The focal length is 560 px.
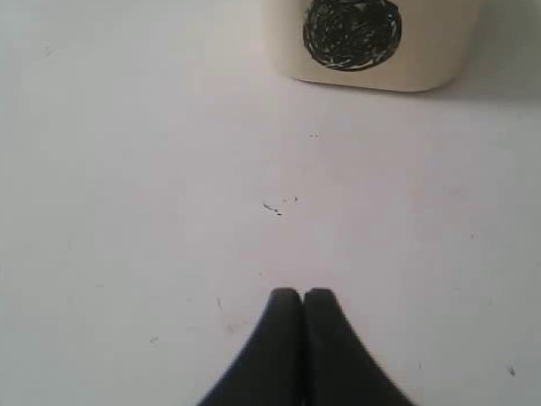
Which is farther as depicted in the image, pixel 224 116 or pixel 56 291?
pixel 224 116

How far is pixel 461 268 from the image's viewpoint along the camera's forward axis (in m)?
0.30

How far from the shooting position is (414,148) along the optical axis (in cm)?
37.4

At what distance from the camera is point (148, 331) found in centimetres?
27.5

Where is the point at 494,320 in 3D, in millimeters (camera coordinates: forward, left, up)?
(275, -110, -57)

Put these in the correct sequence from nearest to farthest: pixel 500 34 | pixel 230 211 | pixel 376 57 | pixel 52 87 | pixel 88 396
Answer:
pixel 88 396 < pixel 230 211 < pixel 376 57 < pixel 52 87 < pixel 500 34

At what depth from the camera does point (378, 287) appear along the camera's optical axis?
29.0cm

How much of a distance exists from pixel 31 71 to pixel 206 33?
14.4 centimetres

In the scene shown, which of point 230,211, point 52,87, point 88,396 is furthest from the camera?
point 52,87

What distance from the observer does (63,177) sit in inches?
14.05

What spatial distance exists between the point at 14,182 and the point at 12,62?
152 mm

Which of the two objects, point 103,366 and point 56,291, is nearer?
point 103,366

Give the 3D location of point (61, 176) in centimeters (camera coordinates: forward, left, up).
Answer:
(35.8, 13.0, 1.7)

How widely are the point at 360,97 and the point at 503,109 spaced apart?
0.341 feet

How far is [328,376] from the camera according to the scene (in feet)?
0.27

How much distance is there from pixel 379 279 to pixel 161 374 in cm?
11.7

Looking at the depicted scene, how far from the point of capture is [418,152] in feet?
1.21

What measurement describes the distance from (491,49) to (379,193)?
212 millimetres

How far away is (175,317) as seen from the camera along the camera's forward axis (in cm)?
28.0

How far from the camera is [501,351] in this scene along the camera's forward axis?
263 mm

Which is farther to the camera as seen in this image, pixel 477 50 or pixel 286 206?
pixel 477 50

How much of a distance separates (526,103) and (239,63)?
0.22 m

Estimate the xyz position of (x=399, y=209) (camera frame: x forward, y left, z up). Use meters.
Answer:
(0.331, -0.077, -0.004)
